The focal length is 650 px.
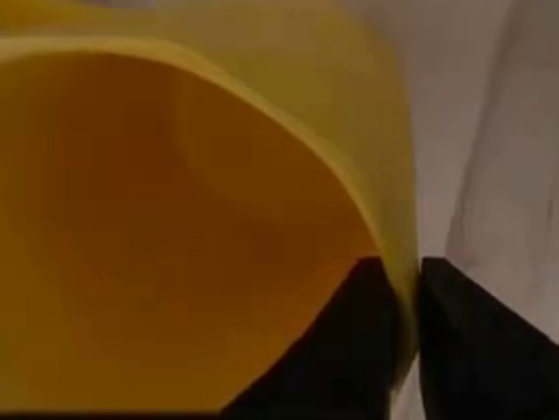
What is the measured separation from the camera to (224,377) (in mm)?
143

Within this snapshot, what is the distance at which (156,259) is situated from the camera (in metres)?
0.17

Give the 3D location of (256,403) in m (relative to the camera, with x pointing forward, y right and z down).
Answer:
(0.063, -0.002, 0.018)

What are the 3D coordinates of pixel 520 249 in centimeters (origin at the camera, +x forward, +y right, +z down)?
(22.4, 8.6, 1.4)

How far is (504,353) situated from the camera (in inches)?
2.77

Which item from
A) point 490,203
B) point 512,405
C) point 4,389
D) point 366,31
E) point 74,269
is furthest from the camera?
point 490,203

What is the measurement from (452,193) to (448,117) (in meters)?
0.03

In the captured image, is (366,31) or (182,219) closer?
(182,219)

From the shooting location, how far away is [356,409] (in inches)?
2.39

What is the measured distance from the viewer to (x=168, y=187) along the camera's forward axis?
17.8 cm

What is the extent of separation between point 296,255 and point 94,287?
0.05 meters

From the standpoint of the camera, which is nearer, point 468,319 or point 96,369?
point 468,319

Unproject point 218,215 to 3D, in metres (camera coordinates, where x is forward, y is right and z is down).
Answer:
(0.185, -0.016, 0.001)

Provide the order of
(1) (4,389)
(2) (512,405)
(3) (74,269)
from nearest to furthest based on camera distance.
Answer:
1. (2) (512,405)
2. (1) (4,389)
3. (3) (74,269)

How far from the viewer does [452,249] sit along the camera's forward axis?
22.8 cm

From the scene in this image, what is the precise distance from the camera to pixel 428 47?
20.1cm

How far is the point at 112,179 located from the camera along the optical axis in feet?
0.53

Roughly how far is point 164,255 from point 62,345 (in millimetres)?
37

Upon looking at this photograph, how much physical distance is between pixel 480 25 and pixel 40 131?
0.436 ft

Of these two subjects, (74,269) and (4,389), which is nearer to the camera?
(4,389)

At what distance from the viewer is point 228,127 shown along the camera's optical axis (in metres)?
0.18

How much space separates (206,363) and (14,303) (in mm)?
41
